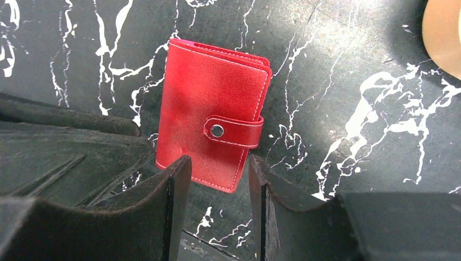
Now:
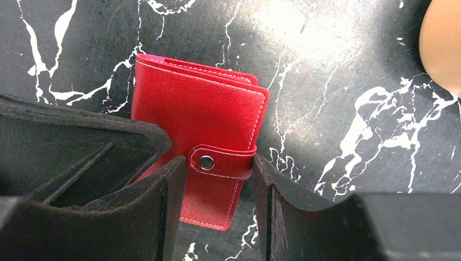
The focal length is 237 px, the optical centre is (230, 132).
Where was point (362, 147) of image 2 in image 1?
[367, 129]
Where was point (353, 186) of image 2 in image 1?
[358, 168]
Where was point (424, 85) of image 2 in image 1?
[432, 71]
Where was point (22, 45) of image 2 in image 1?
[93, 32]
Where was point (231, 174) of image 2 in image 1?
[238, 141]
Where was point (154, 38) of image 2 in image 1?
[187, 26]
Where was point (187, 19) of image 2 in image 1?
[213, 11]
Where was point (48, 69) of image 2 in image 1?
[109, 50]
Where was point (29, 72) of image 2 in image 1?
[96, 53]
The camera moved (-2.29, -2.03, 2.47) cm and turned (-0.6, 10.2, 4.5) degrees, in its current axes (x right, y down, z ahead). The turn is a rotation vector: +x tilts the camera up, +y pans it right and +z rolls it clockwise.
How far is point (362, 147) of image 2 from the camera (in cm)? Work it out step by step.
In image 1: (367, 129)
Lens distortion: small
Without the rotation = (367, 129) rotated by (0.6, -10.2, -4.5) degrees = (315, 119)
Disparity in x = 315 − 362 = -47 px
Pixels from centre = 315 − 230 = 85 px
Depth = (focal length × move right − pixels from centre × move ahead) / disparity = (237 × (-2.29) − 85 × 2.47) / (-47) = (-542.73 − 209.95) / (-47) = -752.68 / (-47) = 16.0 cm
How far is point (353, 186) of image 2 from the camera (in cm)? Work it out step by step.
In image 1: (358, 168)
Lens distortion: small
Without the rotation = (358, 168) rotated by (0.6, -10.2, -4.5) degrees = (310, 155)
Disparity in x = 310 − 353 = -43 px
Pixels from centre = 310 − 230 = 80 px
Depth = (focal length × move right − pixels from centre × move ahead) / disparity = (237 × (-2.29) − 80 × 2.47) / (-43) = (-542.73 − 197.6) / (-43) = -740.33 / (-43) = 17.2 cm
